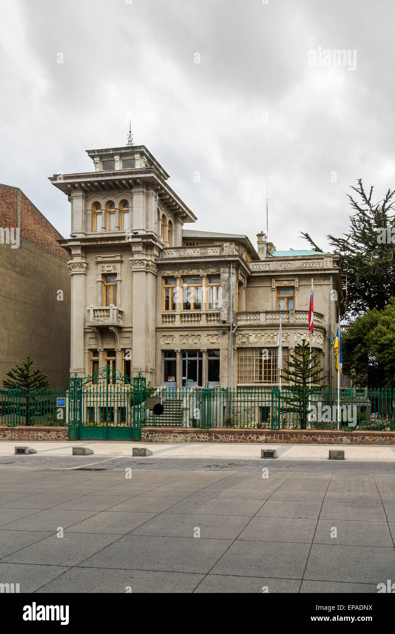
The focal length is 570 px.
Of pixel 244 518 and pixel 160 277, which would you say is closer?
pixel 244 518

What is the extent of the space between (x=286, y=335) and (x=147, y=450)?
1681 centimetres

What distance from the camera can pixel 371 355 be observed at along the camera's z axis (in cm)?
3591

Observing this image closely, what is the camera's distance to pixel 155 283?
3759 centimetres

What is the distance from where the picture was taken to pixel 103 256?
1481 inches

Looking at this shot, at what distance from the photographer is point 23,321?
4134 centimetres

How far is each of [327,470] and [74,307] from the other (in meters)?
25.4

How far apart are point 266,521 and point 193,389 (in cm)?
1780

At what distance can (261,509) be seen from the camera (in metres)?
9.82

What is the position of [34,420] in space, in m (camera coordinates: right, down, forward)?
(-7.76, 4.93, 27.39)

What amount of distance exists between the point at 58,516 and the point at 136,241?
27.8 meters

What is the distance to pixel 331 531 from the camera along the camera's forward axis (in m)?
8.19

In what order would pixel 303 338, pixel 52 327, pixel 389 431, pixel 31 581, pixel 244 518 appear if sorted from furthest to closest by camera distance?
pixel 52 327, pixel 303 338, pixel 389 431, pixel 244 518, pixel 31 581

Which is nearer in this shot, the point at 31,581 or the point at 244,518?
the point at 31,581

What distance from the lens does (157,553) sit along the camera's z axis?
7227 mm

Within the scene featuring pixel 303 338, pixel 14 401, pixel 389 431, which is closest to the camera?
pixel 389 431

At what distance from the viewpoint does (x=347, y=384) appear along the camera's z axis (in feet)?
191

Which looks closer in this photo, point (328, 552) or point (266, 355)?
point (328, 552)

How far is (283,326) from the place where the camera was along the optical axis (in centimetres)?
3475

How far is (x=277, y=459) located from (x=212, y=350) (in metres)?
18.4

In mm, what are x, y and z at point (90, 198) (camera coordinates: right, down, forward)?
(-7041, -7855, 37969)

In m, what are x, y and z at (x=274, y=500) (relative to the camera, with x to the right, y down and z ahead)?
(1.42, 3.40, 10.63)

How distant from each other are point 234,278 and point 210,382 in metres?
6.80
